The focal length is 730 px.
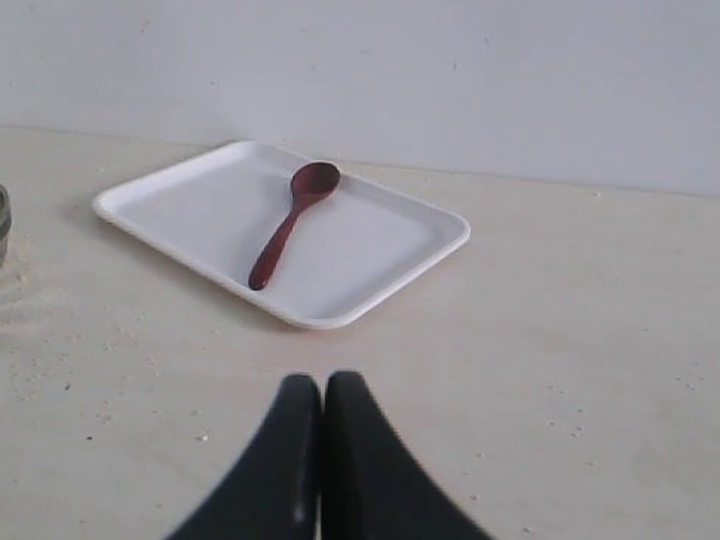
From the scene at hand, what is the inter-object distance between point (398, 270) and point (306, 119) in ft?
0.712

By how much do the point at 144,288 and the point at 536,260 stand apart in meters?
0.284

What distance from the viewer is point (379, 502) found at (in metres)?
0.081

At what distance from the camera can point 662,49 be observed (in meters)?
0.587

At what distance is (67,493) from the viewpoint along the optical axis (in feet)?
1.141

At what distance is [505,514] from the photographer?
354mm

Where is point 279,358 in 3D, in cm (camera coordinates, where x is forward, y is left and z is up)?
(43.9, 4.8, -5.3)

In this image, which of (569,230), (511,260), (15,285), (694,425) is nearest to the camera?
(694,425)

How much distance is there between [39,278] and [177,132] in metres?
0.251

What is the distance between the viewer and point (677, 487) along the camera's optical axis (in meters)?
0.375

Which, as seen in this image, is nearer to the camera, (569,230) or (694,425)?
(694,425)

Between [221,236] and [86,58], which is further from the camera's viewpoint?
[86,58]

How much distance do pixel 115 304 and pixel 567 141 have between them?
405 mm

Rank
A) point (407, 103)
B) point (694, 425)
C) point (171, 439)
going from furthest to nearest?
point (407, 103) → point (694, 425) → point (171, 439)

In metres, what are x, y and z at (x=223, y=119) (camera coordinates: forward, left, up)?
(0.686, 0.130, 0.143)

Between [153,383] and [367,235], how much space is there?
8.56 inches

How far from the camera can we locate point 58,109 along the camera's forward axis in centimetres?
70.7

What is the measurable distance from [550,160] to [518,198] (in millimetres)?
50

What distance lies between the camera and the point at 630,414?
417mm

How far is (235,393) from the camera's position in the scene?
41.1 centimetres

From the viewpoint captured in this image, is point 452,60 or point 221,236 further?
point 452,60

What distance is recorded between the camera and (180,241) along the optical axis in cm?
54.6

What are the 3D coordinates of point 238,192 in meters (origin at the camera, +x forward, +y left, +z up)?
(0.621, 0.104, 0.067)
